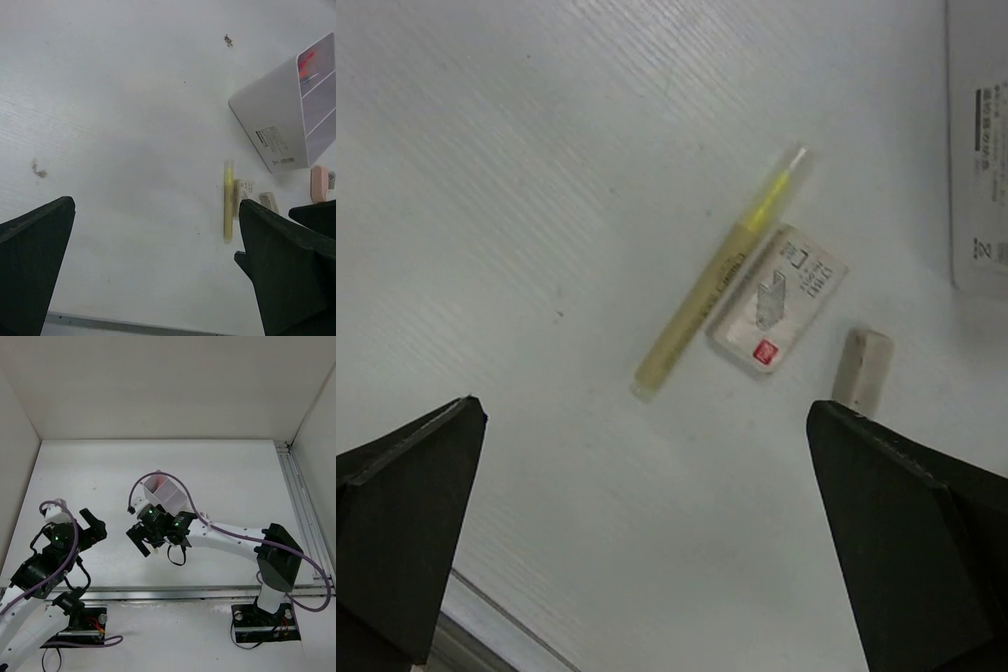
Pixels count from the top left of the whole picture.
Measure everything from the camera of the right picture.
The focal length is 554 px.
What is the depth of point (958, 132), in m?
0.213
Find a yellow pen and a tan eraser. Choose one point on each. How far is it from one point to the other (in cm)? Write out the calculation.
Yellow pen: pixel (717, 287), depth ≈ 22.1 cm
Tan eraser: pixel (861, 367), depth ≈ 21.9 cm
Gap in the image plane ≈ 6.5 cm
Depth gap = 22.1 − 21.9 = 0.2 cm
Distance = √(gap in the image plane² + depth gap²) = √(6.5² + 0.2²) = 6.5 cm
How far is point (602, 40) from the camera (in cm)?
20.9
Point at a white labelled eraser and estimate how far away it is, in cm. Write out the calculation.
Pixel: (777, 299)
Edge pixels: (736, 354), (817, 245)
Span in the image = √((817 − 736)² + (354 − 245)²) = 136 px
Actual span ≈ 5.2 cm
Depth = focal length × actual span ÷ span in the image = 554 × 5.2 ÷ 136 = 21.2 cm
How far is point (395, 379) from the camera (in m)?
0.233
